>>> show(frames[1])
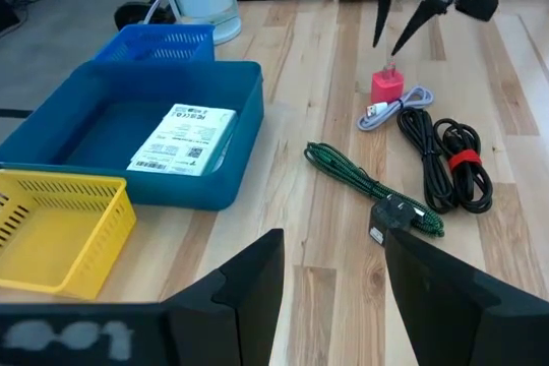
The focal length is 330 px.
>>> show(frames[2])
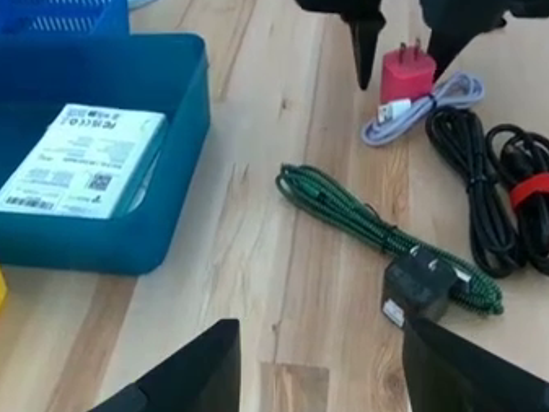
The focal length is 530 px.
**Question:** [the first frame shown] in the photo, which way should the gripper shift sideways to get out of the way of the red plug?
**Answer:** left

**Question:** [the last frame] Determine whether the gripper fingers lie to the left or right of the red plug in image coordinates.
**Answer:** left

